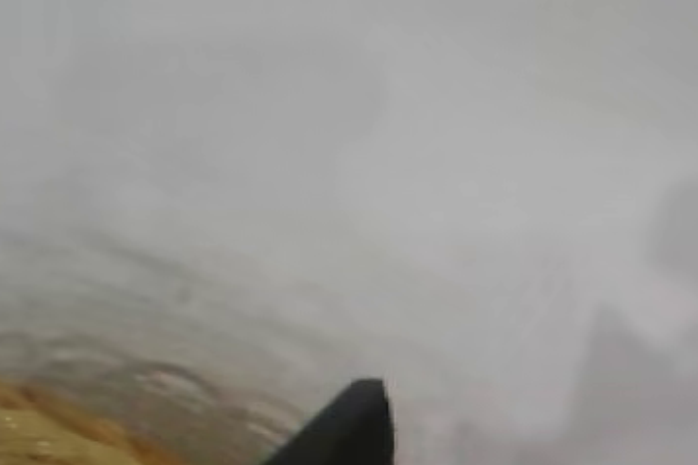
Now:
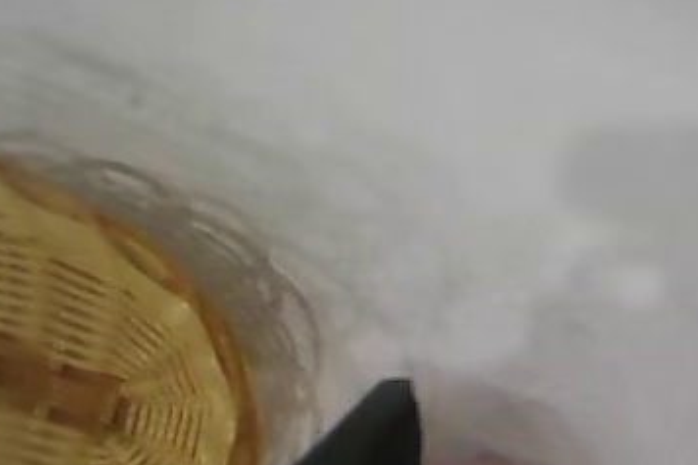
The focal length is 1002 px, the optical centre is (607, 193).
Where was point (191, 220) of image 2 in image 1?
[246, 423]
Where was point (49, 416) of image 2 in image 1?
out of view
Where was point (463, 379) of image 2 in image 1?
out of view
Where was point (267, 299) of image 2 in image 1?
out of view
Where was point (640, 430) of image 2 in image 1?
out of view
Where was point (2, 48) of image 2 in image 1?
[53, 250]
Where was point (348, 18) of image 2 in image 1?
[398, 188]
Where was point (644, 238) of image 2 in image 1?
out of view
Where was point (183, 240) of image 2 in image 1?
[238, 445]
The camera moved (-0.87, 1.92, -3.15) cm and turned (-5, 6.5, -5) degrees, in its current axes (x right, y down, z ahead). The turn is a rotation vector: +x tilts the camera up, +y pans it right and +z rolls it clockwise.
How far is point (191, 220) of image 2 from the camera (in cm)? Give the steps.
Same point in image 1: (246, 423)
Lens distortion: small
Corrected for the turn = (246, 423) rotated by (5, -6.5, 5) degrees = (102, 303)
Disparity in x = 102 - 191 = -89 px
Pixels from centre = 102 - 607 = -505 px
Depth = (focal length * move right - pixels from centre * move ahead) / disparity = (1002 * (-0.87) - (-505) * (-3.15)) / (-89) = (-871.74 - 1590.75) / (-89) = -2462.49 / (-89) = 27.7 cm
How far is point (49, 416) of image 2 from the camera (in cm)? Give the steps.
Same point in image 1: out of view, so can't triangulate
Depth by eye: about 26.8 cm
